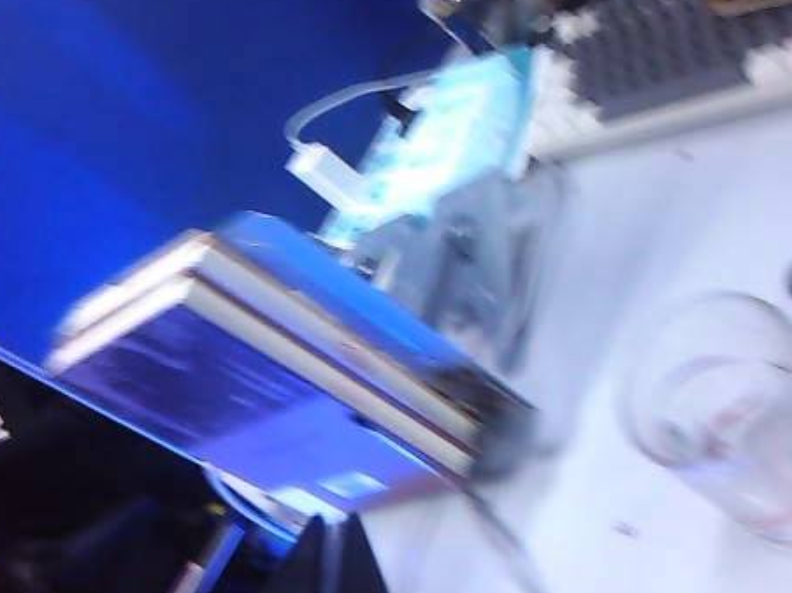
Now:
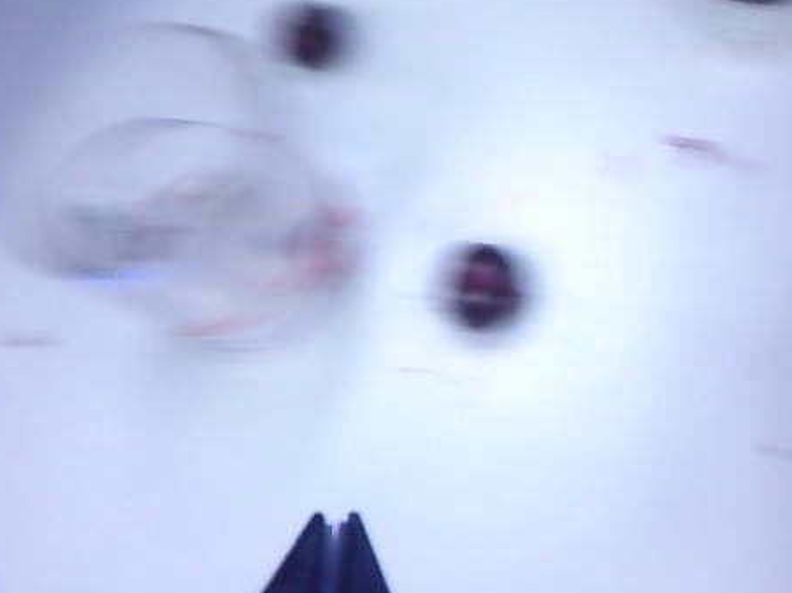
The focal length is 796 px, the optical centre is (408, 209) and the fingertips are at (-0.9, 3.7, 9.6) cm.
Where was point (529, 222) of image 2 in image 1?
out of view
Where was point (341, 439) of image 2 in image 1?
out of view
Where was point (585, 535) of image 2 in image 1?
out of view
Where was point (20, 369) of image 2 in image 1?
[620, 552]
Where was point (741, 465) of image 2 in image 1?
out of view
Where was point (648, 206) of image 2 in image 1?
out of view
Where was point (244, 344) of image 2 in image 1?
out of view
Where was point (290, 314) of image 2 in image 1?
out of view
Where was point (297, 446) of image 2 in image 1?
out of view
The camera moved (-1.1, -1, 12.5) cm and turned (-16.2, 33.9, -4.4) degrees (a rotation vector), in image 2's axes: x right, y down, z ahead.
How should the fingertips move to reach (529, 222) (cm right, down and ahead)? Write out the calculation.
Match in image 1: out of view, so can't triangulate
Depth ≈ 27.8 cm
Right of the camera = (x - centre x) × depth / focal length = (529 - 408) × 27.8 / 796 = 4.2 cm
Down from the camera = (y - centre y) × depth / focal length = (222 - 209) × 27.8 / 796 = 0.5 cm
Offset = (right, down, depth) - fingertips = (4.2, 0.5, 27.8) - (-0.9, 3.7, 9.6) = (5.1, -3.2, 18.2) cm
Between the fingers? no
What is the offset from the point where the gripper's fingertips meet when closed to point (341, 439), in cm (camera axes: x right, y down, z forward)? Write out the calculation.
Match in image 1: out of view, so can't triangulate
Depth ≈ 26.2 cm
Right of the camera = (x - centre x) × depth / focal length = (341 - 408) × 26.2 / 796 = -2.2 cm
Down from the camera = (y - centre y) × depth / focal length = (439 - 209) × 26.2 / 796 = 7.6 cm
Offset = (right, down, depth) - fingertips = (-2.2, 7.6, 26.2) - (-0.9, 3.7, 9.6) = (-1.3, 3.9, 16.6) cm
Between the fingers? no
